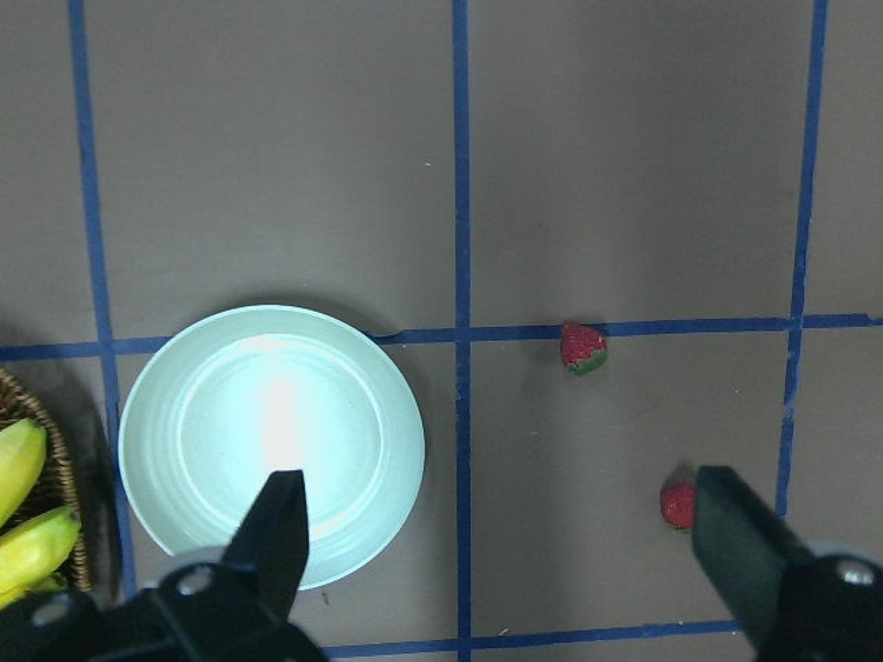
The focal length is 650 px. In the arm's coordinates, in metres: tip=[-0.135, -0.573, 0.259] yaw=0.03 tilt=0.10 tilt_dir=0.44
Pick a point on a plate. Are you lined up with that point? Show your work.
Plate: at (262, 389)
Spot straight below the gripper: (439, 316)
Gap right in the picture ≈ -0.121 m
Gap up in the picture ≈ -0.045 m
Picture right, in the arm's axes = (cos(yaw), sin(yaw)) = (cos(0.03), sin(0.03)) = (1.000, 0.030)
Picture up, in the arm's axes = (-sin(yaw), cos(yaw)) = (-0.030, 1.000)
Move = gap right · picture right + gap up · picture up = -0.121 · (1.000, 0.030) + (-0.045) · (-0.030, 1.000) = (-0.120, -0.049) m
Target = tip + move = (-0.135, -0.573) + (-0.120, -0.049) = (-0.255, -0.622) m
Distance to move = √((-0.120)² + (-0.049)²) = 0.130 m
Lined up (within 0.02 m)? 0.130 ≥ 0.02, so no
